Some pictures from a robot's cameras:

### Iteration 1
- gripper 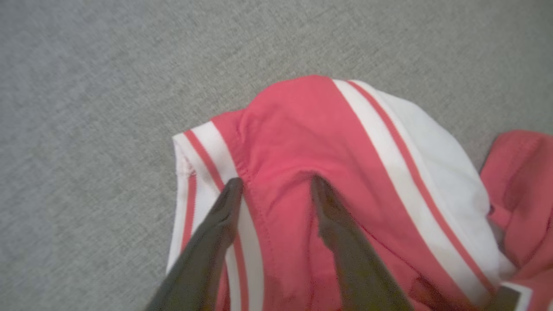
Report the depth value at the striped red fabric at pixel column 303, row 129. ~3.7 in.
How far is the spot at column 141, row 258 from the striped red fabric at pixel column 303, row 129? ~3.6 in.

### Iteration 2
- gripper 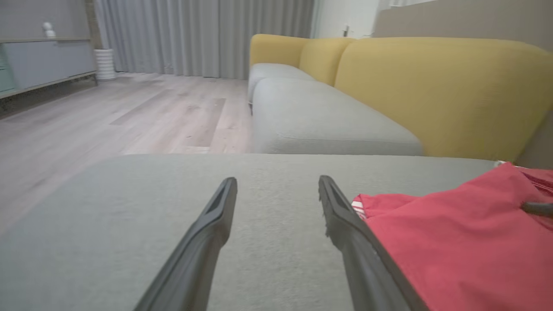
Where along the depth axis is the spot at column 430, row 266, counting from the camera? ~7.8 in.
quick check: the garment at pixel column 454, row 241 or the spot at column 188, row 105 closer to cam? The garment at pixel column 454, row 241.
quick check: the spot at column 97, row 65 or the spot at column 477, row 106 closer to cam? The spot at column 477, row 106.
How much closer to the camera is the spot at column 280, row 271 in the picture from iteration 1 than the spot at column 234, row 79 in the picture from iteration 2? 132.5 in.
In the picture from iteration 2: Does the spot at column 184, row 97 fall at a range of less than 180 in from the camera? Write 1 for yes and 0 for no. 1
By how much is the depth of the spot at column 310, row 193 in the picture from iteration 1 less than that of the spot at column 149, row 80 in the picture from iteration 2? 109.1 in.
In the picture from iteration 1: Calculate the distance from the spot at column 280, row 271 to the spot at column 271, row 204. ~1.2 in.
